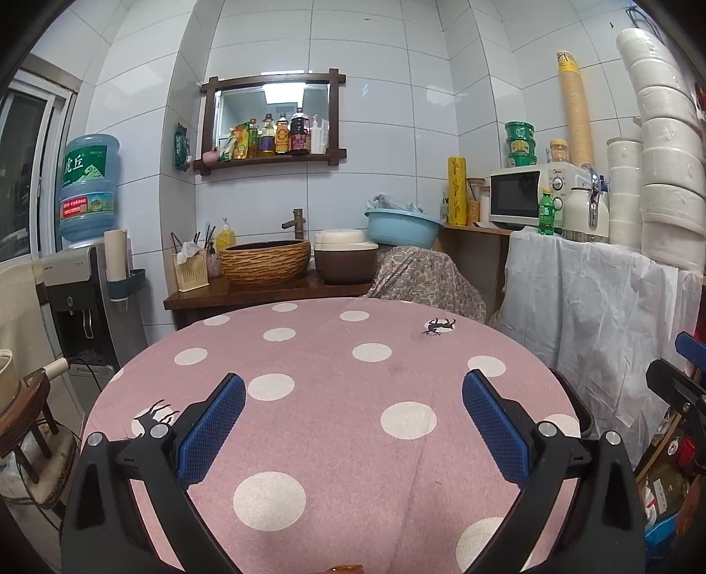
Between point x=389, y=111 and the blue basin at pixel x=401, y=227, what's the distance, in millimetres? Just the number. 778
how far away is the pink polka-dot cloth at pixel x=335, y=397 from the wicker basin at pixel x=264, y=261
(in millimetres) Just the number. 686
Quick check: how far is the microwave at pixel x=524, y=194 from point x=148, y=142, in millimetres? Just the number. 1498
